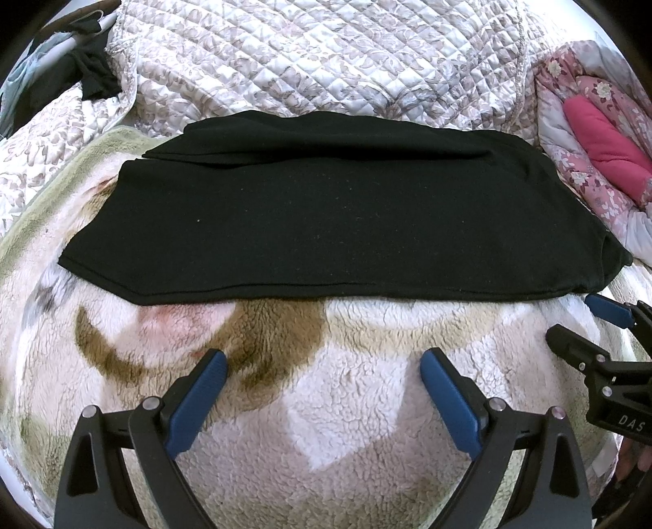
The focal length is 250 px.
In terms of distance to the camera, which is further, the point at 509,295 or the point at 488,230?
the point at 488,230

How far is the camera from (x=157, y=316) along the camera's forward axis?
128 millimetres

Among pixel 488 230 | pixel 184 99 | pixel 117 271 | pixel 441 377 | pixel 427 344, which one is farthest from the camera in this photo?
pixel 184 99

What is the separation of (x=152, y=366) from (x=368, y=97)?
44.3cm

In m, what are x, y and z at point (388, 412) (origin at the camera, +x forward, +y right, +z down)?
(0.092, 0.028, 0.055)

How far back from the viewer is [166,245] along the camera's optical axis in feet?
0.50

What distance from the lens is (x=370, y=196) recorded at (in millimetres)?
183

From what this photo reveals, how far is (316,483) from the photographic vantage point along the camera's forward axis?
0.07 metres

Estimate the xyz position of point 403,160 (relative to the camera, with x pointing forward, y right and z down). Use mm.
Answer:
(232, 86, -125)

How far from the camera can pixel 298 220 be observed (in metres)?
0.16

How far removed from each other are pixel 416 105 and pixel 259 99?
267 millimetres

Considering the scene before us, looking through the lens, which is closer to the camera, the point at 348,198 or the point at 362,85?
the point at 348,198

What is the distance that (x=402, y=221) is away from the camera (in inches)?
6.38

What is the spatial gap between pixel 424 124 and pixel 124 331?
0.51 meters

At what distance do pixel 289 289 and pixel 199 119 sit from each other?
1.315ft

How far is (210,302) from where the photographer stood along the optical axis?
0.13 m

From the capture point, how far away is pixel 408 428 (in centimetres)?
8.6
